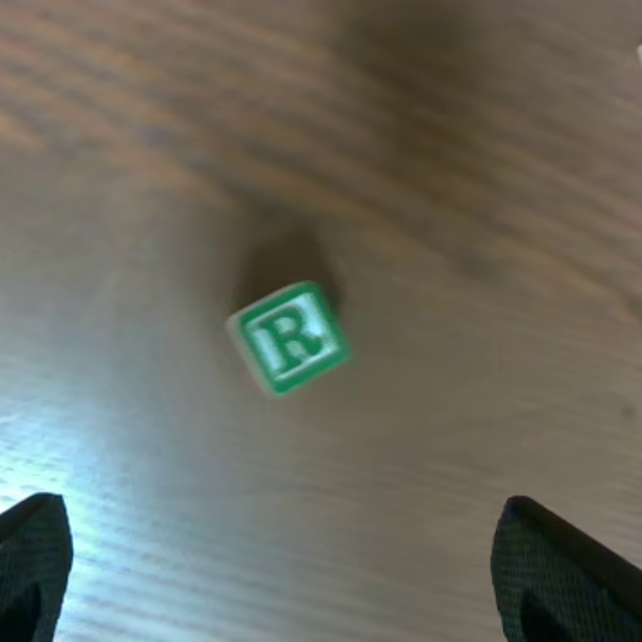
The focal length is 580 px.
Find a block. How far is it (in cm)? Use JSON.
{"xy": [286, 332], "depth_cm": 19.1}
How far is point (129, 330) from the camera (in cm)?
21.4
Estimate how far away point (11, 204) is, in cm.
20.7
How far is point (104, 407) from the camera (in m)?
0.21
